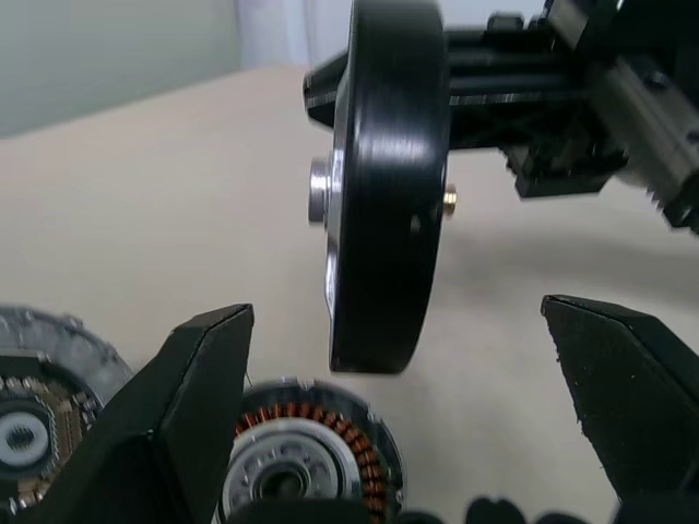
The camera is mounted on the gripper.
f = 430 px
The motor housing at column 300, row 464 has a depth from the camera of 16.2 centimeters.
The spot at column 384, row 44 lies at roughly 8.2 centimeters from the camera.
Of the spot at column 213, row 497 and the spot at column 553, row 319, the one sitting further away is the spot at column 553, row 319.
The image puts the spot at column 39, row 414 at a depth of 13.7 centimeters.
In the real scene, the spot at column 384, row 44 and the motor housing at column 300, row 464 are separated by 14.5 centimeters, point to point.
